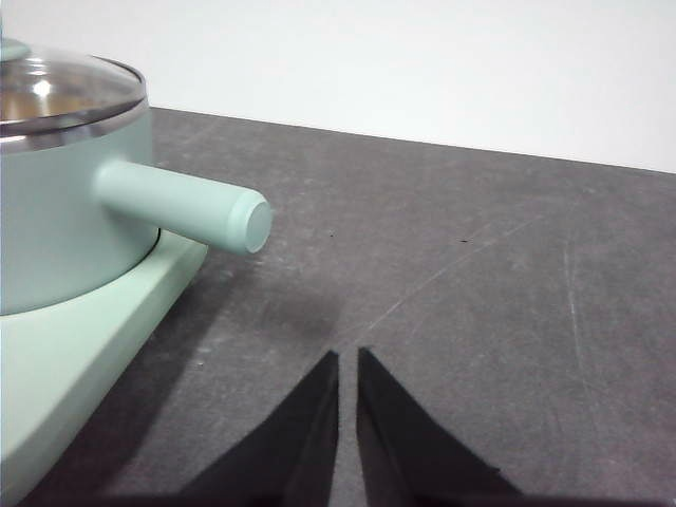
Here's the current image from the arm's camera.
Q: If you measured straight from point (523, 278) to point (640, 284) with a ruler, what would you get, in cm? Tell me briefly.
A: About 10.7 centimeters, straight-line.
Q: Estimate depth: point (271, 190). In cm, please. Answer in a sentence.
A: I'd estimate 51.6 centimeters.
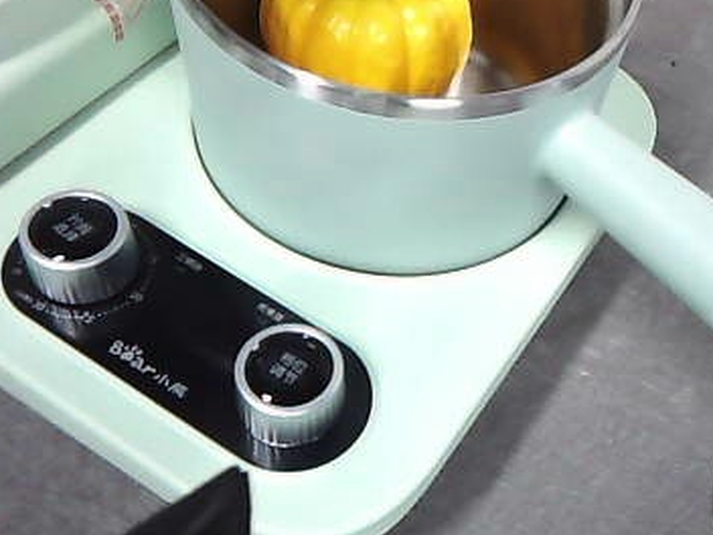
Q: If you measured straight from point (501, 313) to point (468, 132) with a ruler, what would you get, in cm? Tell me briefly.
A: About 7.9 centimeters, straight-line.
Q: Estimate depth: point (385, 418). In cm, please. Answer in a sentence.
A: I'd estimate 29.5 centimeters.
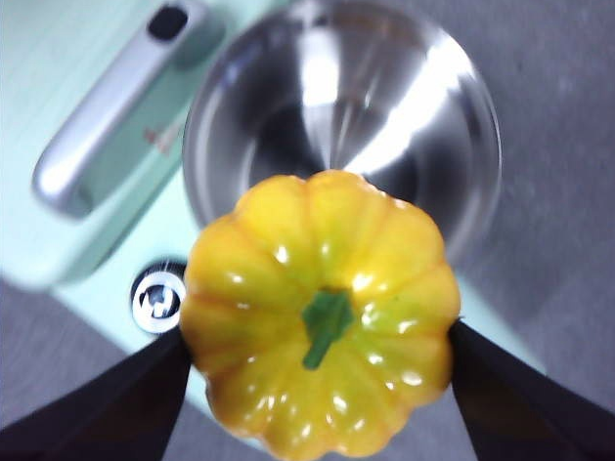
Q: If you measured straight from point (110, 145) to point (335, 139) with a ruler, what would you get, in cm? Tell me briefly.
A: About 13.4 centimeters, straight-line.
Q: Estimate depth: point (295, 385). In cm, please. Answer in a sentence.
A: I'd estimate 10.0 centimeters.
